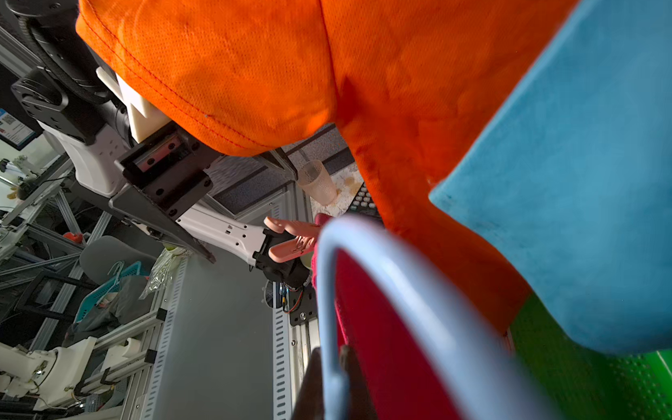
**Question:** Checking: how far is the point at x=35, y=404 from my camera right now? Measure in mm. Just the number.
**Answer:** 762

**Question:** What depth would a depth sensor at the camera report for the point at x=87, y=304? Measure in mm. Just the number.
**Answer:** 1132

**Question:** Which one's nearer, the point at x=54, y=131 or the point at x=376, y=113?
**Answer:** point at x=376, y=113

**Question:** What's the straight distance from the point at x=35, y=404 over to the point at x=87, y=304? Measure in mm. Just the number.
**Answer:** 442

